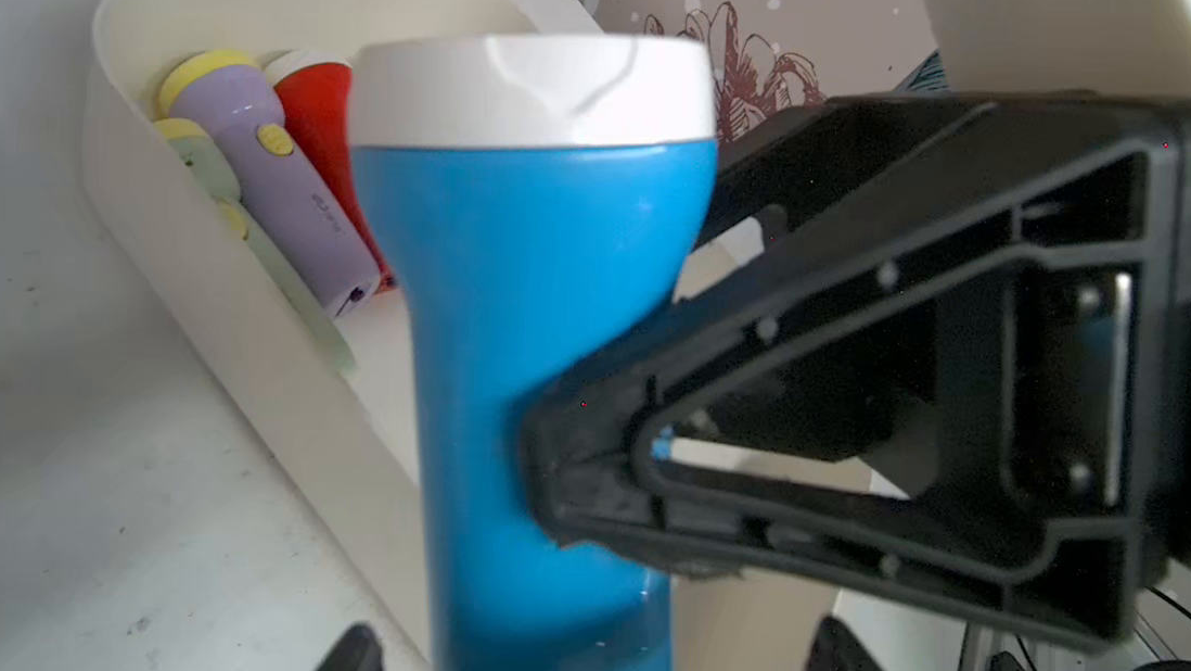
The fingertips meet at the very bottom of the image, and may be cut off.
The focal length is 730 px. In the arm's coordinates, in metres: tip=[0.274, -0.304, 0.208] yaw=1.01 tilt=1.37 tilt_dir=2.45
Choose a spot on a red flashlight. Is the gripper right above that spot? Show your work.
Red flashlight: at (319, 119)
Spot straight below the gripper: (591, 647)
Offset right in the picture ≈ -0.058 m
Offset up in the picture ≈ 0.261 m
Picture right, in the arm's axes = (cos(yaw), sin(yaw)) = (cos(1.01), sin(1.01)) = (0.532, 0.847)
Picture up, in the arm's axes = (-sin(yaw), cos(yaw)) = (-0.847, 0.532)
Move = offset right · picture right + offset up · picture up = -0.058 · (0.532, 0.847) + 0.261 · (-0.847, 0.532) = (-0.252, 0.090) m
Goal = tip + move = (0.274, -0.304) + (-0.252, 0.090) = (0.022, -0.214) m
Length of the move = √((-0.252)² + 0.090²) = 0.268 m
Lined up (within 0.02 m)? 0.268 ≥ 0.02, so no
